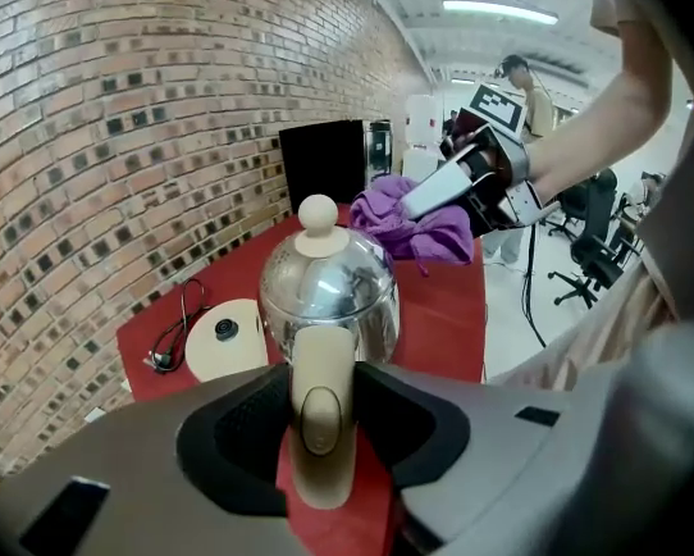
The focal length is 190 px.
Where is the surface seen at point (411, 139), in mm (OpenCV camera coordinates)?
(578, -1151, 1371)

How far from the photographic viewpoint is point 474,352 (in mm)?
266

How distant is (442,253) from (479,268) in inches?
13.28

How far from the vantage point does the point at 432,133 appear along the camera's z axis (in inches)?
50.34

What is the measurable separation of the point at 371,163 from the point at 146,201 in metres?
0.800

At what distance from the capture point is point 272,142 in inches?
27.17

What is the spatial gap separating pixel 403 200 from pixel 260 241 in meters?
0.454

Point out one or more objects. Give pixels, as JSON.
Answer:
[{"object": "kettle", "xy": [329, 285]}]

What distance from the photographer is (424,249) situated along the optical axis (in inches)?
6.86

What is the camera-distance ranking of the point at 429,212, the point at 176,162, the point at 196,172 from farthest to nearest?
the point at 196,172 > the point at 176,162 > the point at 429,212

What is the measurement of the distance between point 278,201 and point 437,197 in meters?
0.863

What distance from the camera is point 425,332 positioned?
0.295 m

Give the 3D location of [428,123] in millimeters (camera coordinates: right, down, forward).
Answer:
(693, -1212, 1236)

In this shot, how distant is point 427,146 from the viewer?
1.354m

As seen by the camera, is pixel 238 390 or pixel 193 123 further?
pixel 193 123

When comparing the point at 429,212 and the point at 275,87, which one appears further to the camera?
the point at 275,87

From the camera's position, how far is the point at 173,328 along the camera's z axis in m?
0.243

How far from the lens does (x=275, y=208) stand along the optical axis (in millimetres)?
857
